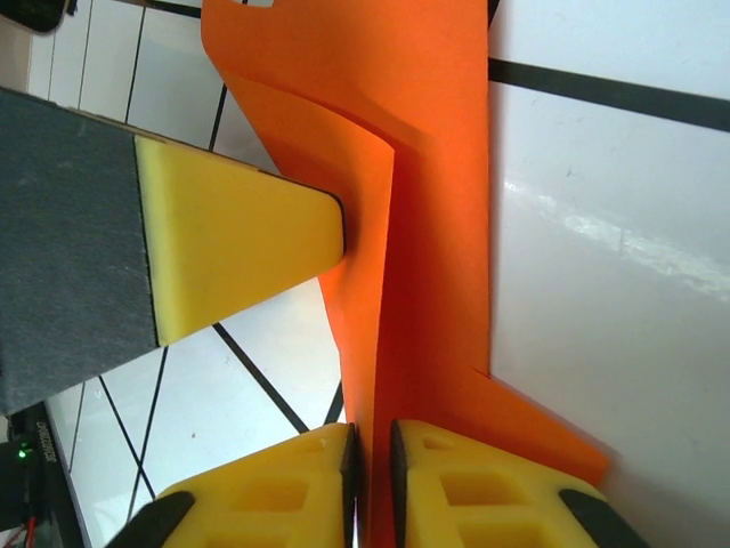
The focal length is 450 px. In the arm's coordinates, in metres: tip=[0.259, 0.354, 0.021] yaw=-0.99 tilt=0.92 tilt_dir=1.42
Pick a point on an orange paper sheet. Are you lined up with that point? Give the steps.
Orange paper sheet: pixel (361, 96)
Going straight down, the gripper lands at: (374, 445)
Gap right in the image: about -0.006 m
Gap up in the image: about 0.078 m
Image right, in the arm's axes = (cos(yaw), sin(yaw)) = (cos(-0.99), sin(-0.99)) = (0.549, -0.836)
Image up, in the arm's axes = (-sin(yaw), cos(yaw)) = (0.836, 0.549)
Move = gap right * image right + gap up * image up = -0.006 * (0.549, -0.836) + 0.078 * (0.836, 0.549) = (0.062, 0.048) m
Goal = tip + move = (0.259, 0.354) + (0.062, 0.048) = (0.321, 0.402) m
Length of the move = sqrt(0.062^2 + 0.048^2) = 0.078 m
Lined up (within 0.02 m)? 0.078 >= 0.02, so no
